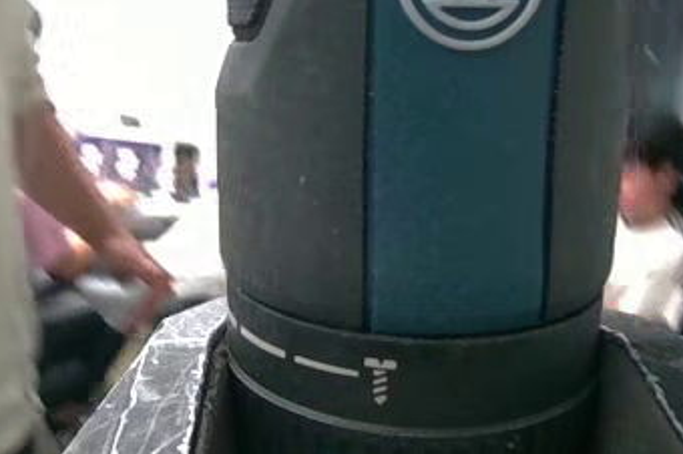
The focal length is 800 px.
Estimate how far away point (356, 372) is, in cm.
6.9
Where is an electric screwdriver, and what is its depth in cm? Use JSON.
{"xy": [422, 87], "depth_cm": 6.3}
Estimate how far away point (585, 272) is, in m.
0.071
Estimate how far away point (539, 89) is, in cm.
6.4
